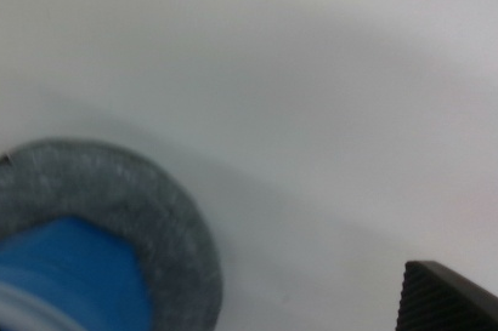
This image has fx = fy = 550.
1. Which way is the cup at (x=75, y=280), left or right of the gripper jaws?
Left, as far as I can tell.
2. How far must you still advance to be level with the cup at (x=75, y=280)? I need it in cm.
1.4 cm along the approach axis.
